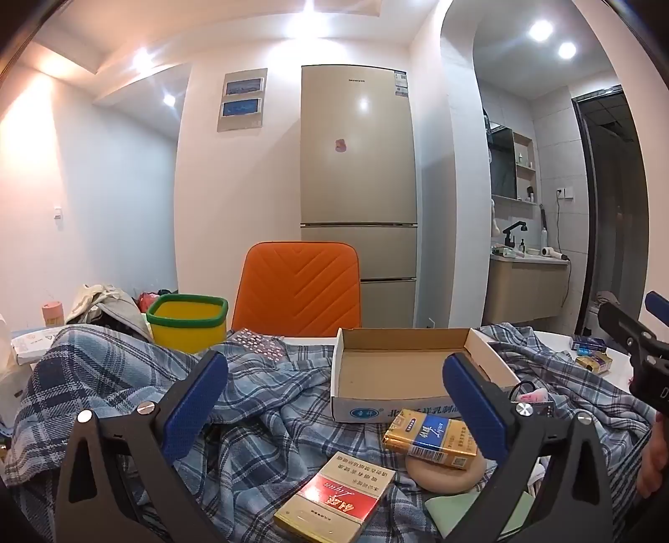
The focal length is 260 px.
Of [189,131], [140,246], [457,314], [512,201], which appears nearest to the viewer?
[457,314]

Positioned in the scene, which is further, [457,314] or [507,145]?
[507,145]

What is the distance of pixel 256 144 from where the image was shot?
1.433m

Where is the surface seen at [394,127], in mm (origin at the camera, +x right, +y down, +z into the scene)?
(279, -692, 1001)

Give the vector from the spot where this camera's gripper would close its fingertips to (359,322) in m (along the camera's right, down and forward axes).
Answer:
(0.069, 0.077, 0.523)

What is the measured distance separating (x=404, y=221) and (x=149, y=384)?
1.099m

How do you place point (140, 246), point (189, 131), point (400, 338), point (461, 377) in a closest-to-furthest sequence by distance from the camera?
1. point (461, 377)
2. point (400, 338)
3. point (189, 131)
4. point (140, 246)

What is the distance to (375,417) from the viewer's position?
0.832ft

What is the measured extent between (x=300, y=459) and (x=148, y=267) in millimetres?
3394

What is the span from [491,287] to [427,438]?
56.74 inches

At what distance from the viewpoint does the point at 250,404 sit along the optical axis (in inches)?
9.20

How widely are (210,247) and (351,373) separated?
1.485 metres

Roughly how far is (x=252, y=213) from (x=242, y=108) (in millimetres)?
754

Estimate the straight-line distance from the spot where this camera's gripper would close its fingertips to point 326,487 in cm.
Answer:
12.3

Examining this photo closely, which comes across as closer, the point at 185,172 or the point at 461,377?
the point at 461,377

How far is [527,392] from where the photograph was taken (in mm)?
263

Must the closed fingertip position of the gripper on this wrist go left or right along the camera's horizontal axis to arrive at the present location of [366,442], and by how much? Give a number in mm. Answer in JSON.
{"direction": "right", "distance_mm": 34}

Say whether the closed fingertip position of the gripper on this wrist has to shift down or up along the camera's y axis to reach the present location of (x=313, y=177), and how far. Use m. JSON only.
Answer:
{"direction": "up", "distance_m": 0.464}

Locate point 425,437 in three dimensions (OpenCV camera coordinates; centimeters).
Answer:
(8.3, 14.1, 18.7)

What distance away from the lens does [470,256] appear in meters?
1.213

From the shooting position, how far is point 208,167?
1.437 meters

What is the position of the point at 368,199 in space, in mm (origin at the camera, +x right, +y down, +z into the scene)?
(152, -341, 1059)

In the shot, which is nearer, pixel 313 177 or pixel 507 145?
pixel 313 177

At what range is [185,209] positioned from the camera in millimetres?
1478

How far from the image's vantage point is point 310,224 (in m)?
1.065

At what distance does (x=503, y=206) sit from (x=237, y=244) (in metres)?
1.939

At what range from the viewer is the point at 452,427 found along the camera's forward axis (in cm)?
19.6
